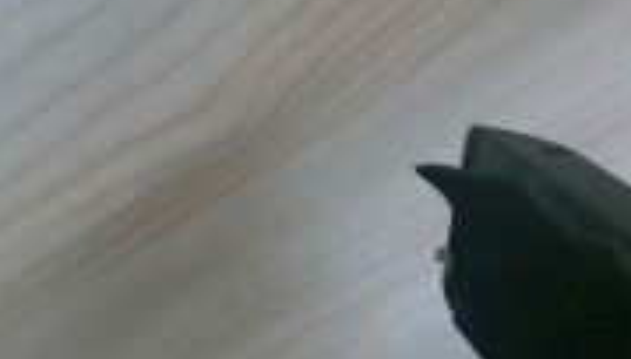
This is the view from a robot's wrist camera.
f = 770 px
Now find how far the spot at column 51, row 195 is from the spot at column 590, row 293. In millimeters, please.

approx 106 mm

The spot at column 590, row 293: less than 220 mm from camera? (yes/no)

Yes.

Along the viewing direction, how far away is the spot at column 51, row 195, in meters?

Around 0.153 m.

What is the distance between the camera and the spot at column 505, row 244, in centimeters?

It's 10.2 cm away.

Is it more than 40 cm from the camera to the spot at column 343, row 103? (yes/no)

No.

